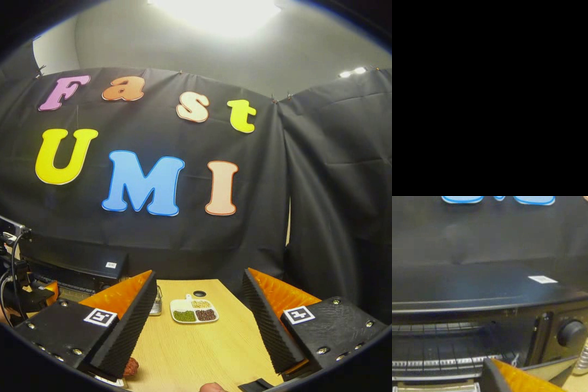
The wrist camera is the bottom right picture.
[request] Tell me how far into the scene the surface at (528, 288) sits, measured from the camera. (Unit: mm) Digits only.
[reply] 286
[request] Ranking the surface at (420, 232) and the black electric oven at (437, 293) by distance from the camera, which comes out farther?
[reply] surface at (420, 232)
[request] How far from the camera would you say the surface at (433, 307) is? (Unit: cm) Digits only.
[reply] 21.3
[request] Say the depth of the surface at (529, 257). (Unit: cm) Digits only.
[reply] 63.4
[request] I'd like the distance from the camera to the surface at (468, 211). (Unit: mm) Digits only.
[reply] 535
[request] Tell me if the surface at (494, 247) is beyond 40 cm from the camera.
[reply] yep
